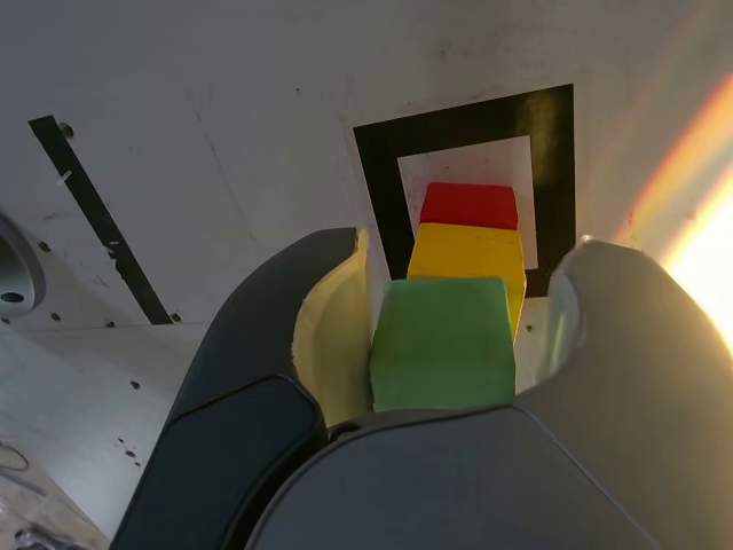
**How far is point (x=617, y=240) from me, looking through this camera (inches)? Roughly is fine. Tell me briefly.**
About 8in from the camera.

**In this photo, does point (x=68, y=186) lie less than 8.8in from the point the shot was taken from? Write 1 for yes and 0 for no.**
0

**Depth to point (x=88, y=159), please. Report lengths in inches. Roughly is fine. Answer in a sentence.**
It's 10in away.

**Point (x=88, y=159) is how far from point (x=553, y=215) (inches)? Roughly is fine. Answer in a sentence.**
It comes to 10in.

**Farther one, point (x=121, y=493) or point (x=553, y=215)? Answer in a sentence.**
Point (x=121, y=493) is further.

